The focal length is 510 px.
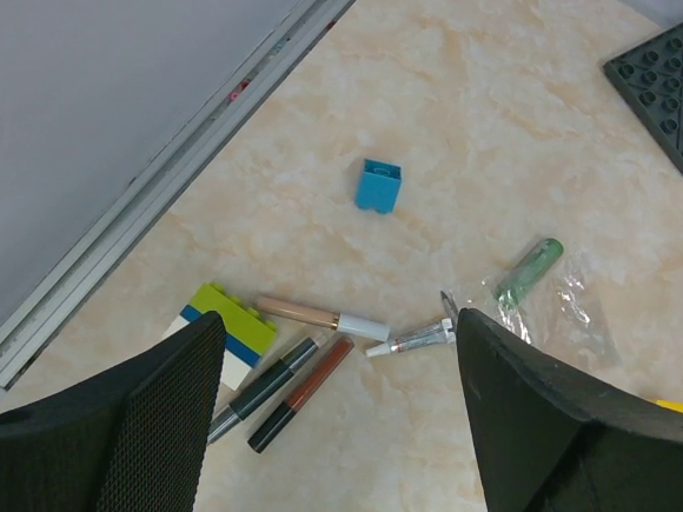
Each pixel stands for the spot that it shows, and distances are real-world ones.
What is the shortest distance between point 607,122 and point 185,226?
38.6cm

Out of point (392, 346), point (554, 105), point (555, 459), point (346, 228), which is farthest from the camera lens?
point (554, 105)

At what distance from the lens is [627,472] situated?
0.205 ft

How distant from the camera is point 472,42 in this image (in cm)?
47.4

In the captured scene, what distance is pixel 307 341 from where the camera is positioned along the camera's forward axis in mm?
376

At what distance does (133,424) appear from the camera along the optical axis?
83 millimetres

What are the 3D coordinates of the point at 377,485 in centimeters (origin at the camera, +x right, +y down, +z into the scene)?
(2.6, 16.6, 36.7)

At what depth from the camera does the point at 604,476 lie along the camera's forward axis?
68 millimetres

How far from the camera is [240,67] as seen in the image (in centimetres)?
49.6

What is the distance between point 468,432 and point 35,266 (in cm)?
36.4

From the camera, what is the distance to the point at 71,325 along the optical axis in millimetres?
377

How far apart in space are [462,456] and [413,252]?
6.28 inches

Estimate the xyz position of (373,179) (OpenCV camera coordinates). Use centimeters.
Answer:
(2.5, -6.0, 39.8)

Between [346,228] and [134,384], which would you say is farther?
[346,228]

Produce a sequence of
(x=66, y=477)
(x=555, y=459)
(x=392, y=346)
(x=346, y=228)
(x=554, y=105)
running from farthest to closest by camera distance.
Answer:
1. (x=554, y=105)
2. (x=346, y=228)
3. (x=392, y=346)
4. (x=555, y=459)
5. (x=66, y=477)

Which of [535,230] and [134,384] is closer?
[134,384]

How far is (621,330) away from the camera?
1.352ft

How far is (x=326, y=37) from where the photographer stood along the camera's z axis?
1.514 feet

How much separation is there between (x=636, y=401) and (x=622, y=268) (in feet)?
1.295

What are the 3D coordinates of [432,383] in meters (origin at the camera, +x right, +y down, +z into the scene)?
(0.070, 0.097, 0.390)

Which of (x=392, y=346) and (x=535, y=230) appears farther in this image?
(x=535, y=230)

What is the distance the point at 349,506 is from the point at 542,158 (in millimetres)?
328

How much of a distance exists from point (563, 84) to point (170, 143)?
37.1 cm
